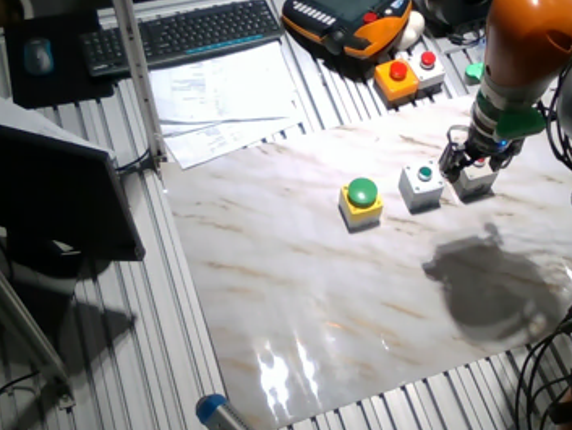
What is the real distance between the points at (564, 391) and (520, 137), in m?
0.473
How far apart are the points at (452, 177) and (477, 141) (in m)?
0.109
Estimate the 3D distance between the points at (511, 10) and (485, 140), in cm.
27.1
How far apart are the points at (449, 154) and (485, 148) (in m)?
0.064
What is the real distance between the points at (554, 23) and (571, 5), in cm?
4.1
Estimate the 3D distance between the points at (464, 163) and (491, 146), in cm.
7.3
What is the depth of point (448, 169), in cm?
127.1
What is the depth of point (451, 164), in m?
1.259
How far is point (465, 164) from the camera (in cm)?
126.9
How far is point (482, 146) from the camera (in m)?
1.217
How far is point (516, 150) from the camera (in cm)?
129.5
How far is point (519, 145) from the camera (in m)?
1.283
